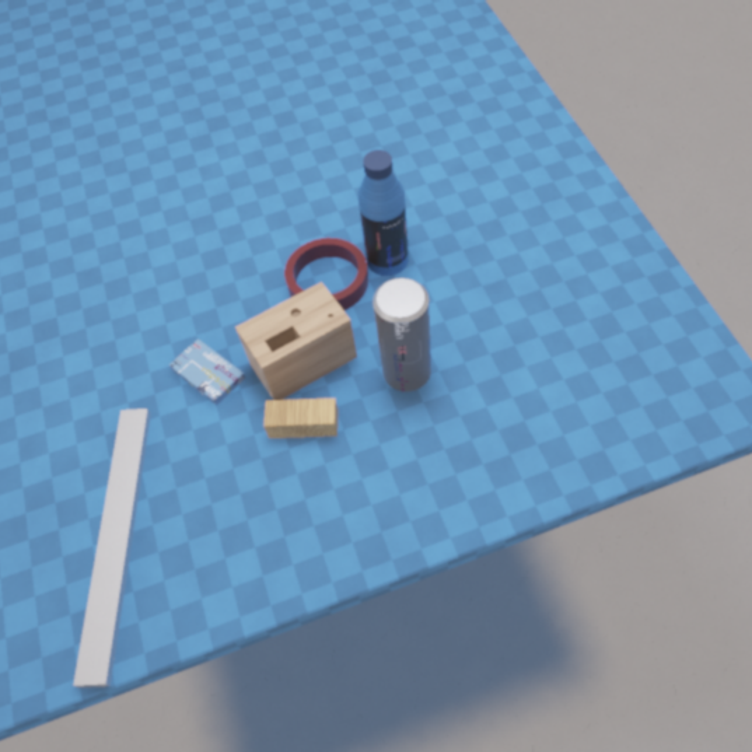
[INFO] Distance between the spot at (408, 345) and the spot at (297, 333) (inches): 4.9
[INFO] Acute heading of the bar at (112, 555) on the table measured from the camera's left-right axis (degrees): 89
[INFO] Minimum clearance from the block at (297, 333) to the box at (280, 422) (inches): 0.5
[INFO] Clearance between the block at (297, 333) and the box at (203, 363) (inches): 0.5
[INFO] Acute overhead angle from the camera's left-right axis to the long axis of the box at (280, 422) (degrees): 0
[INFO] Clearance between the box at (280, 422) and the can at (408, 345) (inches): 2.4
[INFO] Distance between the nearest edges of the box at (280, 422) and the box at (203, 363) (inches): 2.1
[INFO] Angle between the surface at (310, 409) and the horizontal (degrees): 0
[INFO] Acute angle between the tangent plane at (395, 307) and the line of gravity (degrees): 90
